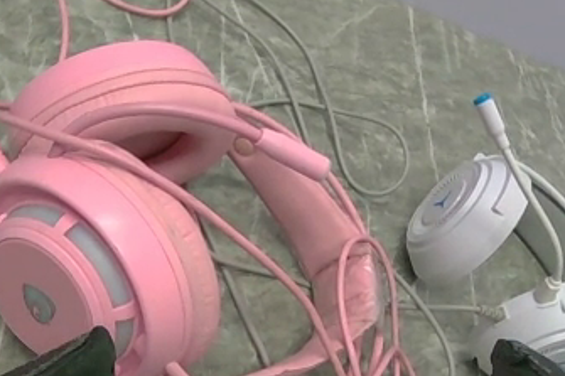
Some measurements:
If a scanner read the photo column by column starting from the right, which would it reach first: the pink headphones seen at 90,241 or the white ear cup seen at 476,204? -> the white ear cup
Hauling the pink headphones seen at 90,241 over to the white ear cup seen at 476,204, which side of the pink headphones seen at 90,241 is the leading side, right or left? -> right
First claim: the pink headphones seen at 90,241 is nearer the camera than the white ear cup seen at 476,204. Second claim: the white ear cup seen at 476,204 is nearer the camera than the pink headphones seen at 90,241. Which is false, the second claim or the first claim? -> the second claim
